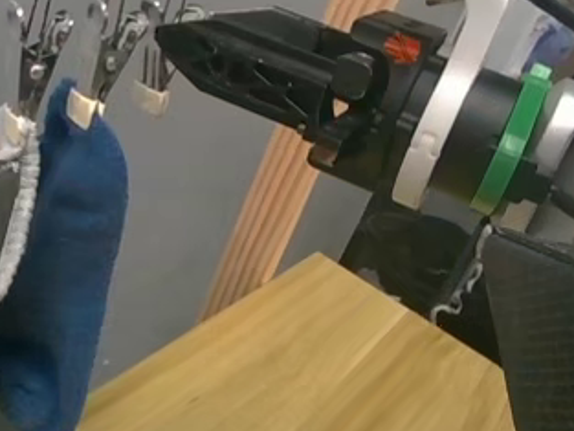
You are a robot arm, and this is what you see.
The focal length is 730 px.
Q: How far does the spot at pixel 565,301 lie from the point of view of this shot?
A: It's 8.9cm away.
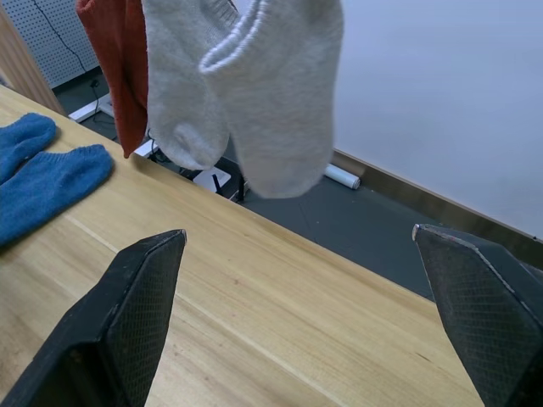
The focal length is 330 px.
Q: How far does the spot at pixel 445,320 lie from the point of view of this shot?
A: It's 8.9cm away.
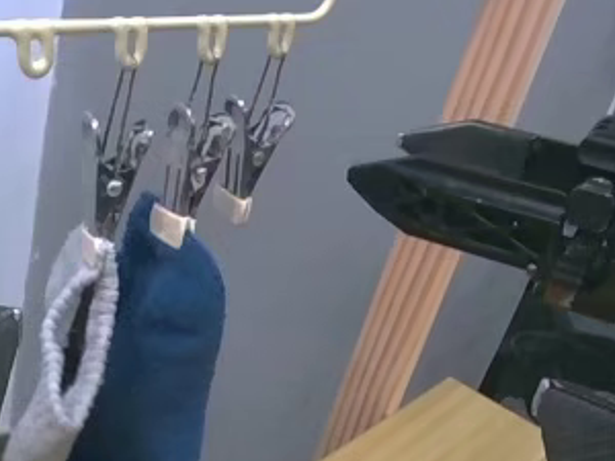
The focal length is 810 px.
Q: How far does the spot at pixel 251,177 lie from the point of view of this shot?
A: It's 29.4cm away.
